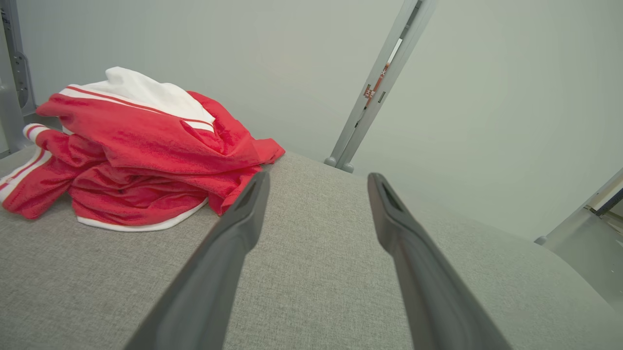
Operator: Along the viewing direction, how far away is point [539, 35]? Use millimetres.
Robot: 605 mm
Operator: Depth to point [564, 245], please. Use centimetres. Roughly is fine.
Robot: 98 cm
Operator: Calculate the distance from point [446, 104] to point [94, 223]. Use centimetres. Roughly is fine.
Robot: 81 cm
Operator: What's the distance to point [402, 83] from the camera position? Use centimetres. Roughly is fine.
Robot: 68 cm
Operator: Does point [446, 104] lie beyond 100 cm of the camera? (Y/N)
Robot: N
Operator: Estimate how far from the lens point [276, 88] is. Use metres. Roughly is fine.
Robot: 0.69 m
